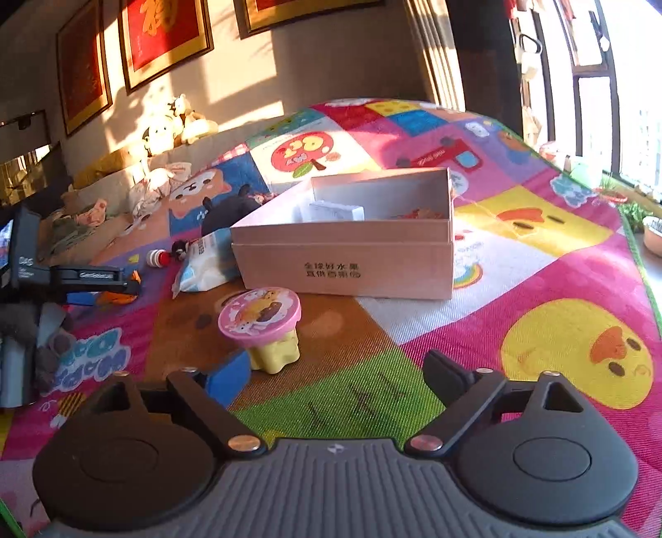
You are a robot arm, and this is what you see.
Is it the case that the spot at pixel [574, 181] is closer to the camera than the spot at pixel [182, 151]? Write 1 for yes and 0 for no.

1

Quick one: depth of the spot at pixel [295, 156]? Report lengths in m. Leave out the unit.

0.580

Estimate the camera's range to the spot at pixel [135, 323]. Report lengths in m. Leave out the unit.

0.288

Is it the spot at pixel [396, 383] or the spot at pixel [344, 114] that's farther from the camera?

spot at pixel [344, 114]

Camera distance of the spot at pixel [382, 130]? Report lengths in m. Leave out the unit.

0.568

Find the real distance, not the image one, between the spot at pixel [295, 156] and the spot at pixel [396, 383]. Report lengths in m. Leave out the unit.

0.521

